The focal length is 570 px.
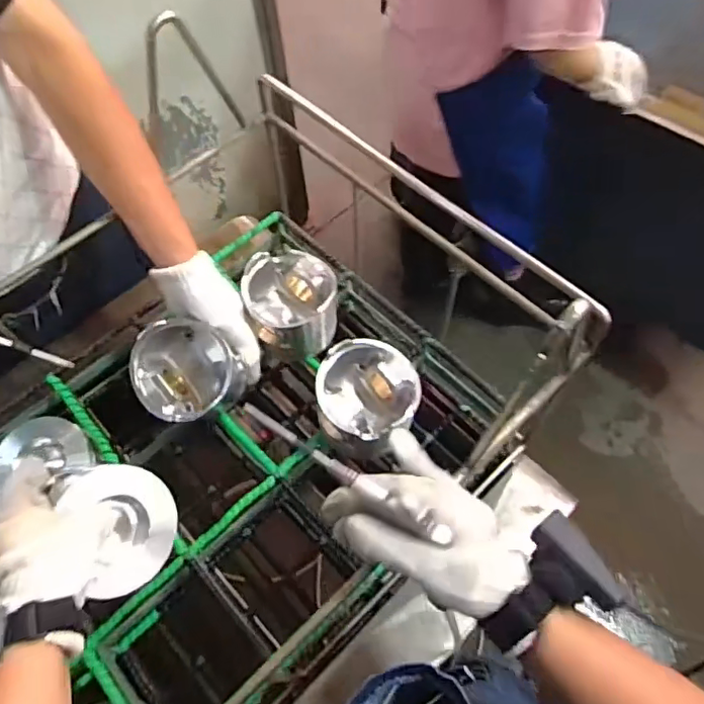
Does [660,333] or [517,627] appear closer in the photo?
[517,627]

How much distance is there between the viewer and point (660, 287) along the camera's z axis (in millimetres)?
1343

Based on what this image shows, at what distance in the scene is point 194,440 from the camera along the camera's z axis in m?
0.78

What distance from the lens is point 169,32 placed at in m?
1.20

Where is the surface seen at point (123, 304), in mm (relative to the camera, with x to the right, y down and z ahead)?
(-376, -77, 945)

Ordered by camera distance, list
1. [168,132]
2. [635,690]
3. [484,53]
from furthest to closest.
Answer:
[168,132], [484,53], [635,690]

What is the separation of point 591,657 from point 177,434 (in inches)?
22.57

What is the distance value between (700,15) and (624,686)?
1.99 m

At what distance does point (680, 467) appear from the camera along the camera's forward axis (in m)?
1.43

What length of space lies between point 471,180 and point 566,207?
0.746 ft

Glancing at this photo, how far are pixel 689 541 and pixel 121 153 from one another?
148.8 centimetres

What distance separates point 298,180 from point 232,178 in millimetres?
272

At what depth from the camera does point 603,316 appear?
0.51 metres

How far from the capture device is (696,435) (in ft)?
4.72

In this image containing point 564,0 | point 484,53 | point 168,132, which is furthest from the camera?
point 168,132

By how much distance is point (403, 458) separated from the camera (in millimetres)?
507

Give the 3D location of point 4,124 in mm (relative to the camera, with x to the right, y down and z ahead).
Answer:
(-370, -242, 611)

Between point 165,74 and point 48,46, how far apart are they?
76.7 centimetres

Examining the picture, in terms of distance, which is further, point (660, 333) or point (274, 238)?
point (660, 333)

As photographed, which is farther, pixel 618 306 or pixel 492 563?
pixel 618 306

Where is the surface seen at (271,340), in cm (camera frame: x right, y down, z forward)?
(-9.9, -1.4, 71.0)

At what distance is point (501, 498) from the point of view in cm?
72.1

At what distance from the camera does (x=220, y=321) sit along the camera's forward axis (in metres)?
0.65
